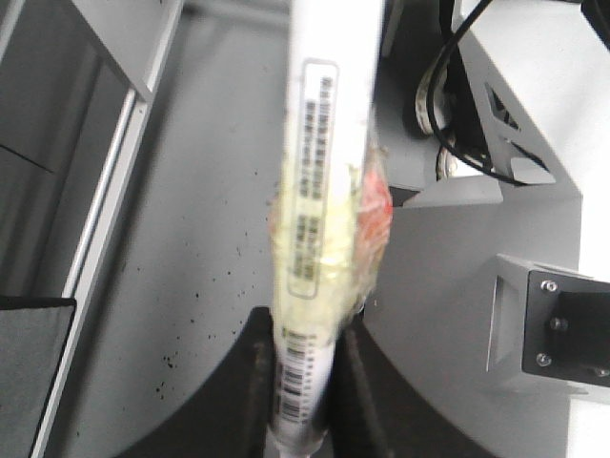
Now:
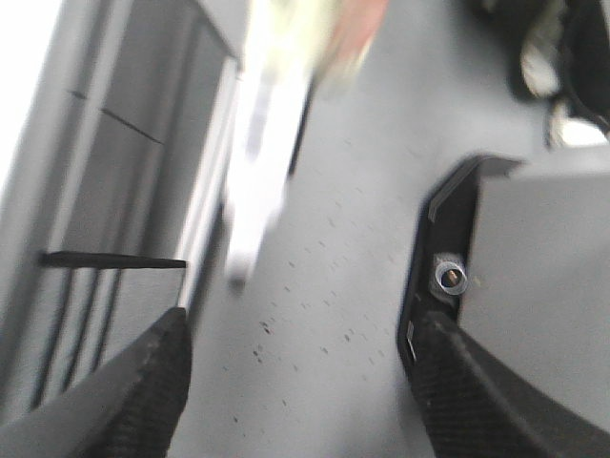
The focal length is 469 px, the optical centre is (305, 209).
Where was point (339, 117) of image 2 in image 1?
[247, 149]
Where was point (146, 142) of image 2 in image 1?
[39, 173]
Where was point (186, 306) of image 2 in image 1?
[76, 348]
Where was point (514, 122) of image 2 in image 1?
[408, 156]
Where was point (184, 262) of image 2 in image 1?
[72, 300]
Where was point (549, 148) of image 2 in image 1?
[438, 180]
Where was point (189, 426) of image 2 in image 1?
out of view
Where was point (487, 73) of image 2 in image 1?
[383, 111]
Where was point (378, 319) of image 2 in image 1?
hidden
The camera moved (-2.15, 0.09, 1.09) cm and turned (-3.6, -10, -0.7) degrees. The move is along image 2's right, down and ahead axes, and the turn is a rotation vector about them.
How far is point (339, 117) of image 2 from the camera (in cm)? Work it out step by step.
Same point in image 1: (247, 149)
Lens distortion: small
Corrected for the turn = (247, 149) rotated by (3.6, 10, 0.7) degrees = (330, 119)
Disparity in x = 330 - 339 = -9 px, too small to triangulate
Depth by eye ~ 107.0 cm
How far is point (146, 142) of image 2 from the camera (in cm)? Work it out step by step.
Same point in image 1: (39, 173)
Lens distortion: small
Corrected for the turn = (39, 173) rotated by (3.6, 10, 0.7) degrees = (138, 145)
Disparity in x = 138 - 146 = -8 px, too small to triangulate
Depth by eye ~ 94.9 cm
